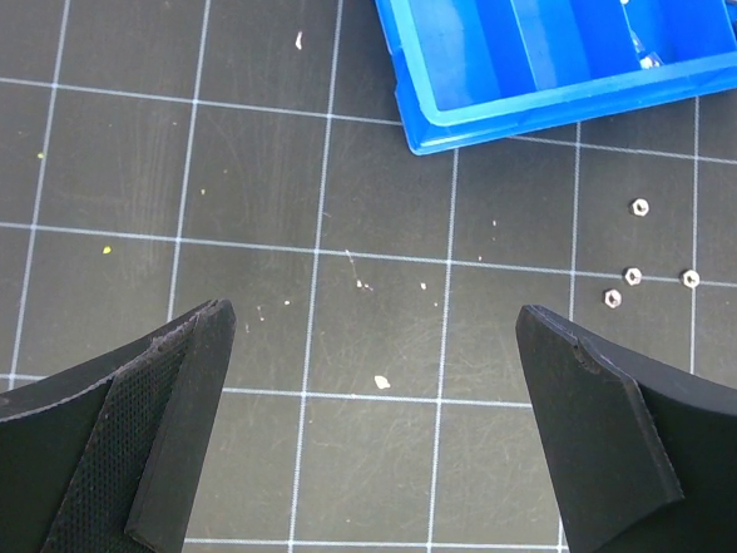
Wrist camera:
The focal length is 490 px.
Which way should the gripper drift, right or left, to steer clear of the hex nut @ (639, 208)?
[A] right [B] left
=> B
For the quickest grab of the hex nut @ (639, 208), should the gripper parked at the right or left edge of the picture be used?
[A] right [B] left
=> A
